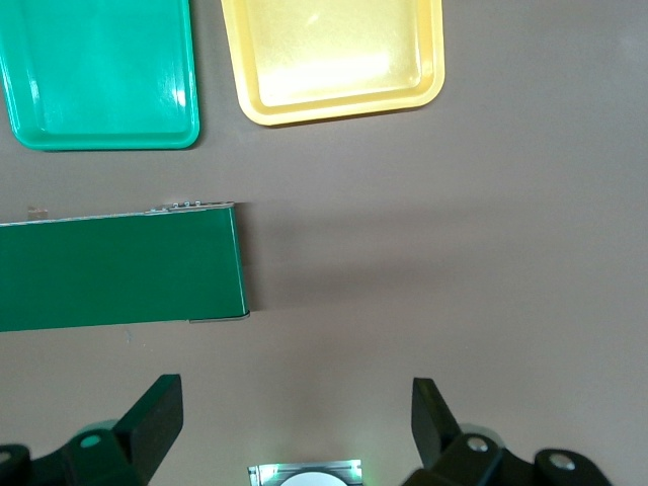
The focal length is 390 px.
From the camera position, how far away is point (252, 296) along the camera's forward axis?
60.0cm

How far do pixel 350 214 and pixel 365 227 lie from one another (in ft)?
0.093

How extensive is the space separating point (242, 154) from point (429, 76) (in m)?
0.270

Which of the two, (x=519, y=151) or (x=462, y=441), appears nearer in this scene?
(x=462, y=441)

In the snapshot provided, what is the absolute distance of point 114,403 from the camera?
65.6 cm

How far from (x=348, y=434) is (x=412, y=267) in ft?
1.025

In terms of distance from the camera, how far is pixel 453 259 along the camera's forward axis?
58.0 centimetres

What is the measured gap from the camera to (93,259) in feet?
1.693

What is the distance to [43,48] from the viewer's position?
515 mm

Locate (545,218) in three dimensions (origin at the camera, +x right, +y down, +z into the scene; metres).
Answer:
(0.315, -0.038, 0.562)

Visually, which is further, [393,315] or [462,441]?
[393,315]

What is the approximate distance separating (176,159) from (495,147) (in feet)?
1.460

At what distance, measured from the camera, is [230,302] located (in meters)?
0.530

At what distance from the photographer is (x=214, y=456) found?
0.680m

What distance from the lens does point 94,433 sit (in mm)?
113

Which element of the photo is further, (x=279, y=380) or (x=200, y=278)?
(x=279, y=380)

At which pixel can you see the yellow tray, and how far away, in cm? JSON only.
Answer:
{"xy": [334, 56], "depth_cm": 51.2}

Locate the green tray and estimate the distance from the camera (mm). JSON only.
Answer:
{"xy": [102, 71], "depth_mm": 522}

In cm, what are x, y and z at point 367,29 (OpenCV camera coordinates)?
(5.2, -27.8, 50.3)
